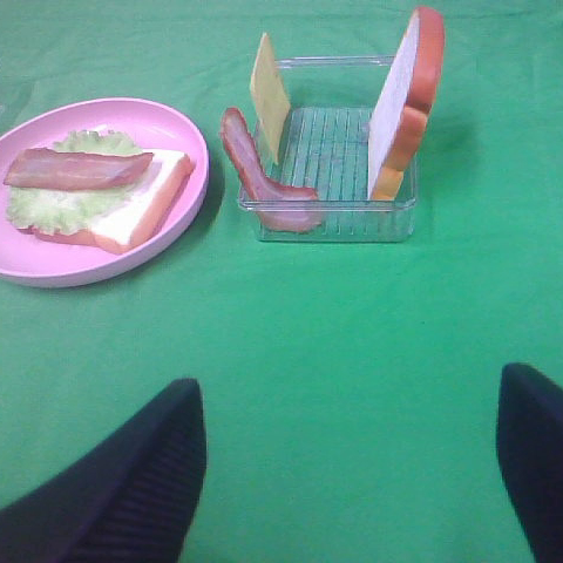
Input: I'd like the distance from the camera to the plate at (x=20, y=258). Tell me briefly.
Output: Roughly 46.1 cm.
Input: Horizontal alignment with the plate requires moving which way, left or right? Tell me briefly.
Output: Left, judging by the image.
